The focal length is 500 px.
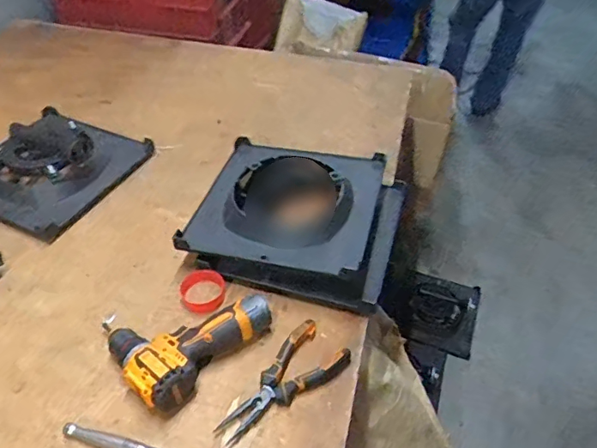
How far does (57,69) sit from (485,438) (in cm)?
168.3

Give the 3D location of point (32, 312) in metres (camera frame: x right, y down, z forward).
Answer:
(-0.406, 0.135, 0.761)

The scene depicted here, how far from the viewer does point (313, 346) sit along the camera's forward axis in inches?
28.40

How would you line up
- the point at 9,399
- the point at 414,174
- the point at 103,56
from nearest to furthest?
the point at 9,399
the point at 103,56
the point at 414,174

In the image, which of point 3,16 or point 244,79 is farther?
point 3,16

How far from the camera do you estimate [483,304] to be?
5.747ft

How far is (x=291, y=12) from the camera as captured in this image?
2.041m

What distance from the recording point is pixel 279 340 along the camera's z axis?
739 millimetres

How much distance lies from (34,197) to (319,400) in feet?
2.047

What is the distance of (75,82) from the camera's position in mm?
1267

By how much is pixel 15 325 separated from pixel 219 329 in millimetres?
314

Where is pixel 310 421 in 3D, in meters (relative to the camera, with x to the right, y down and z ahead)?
(0.015, 0.261, 0.659)

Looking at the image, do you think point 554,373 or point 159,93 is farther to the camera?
point 554,373

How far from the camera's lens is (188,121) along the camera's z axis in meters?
1.142

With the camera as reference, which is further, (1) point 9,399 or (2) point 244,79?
(2) point 244,79

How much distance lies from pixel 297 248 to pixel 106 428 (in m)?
0.367

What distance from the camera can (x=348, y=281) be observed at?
0.740 m

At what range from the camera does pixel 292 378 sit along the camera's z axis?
67.8 centimetres

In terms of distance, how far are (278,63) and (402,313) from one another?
0.901 metres

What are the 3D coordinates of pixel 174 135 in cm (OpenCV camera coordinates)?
(-27.0, -19.3, 108.9)

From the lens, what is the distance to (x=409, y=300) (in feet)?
5.485

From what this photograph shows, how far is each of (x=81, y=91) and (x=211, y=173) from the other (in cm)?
51.0

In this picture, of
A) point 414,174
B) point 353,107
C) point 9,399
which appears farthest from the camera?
point 414,174
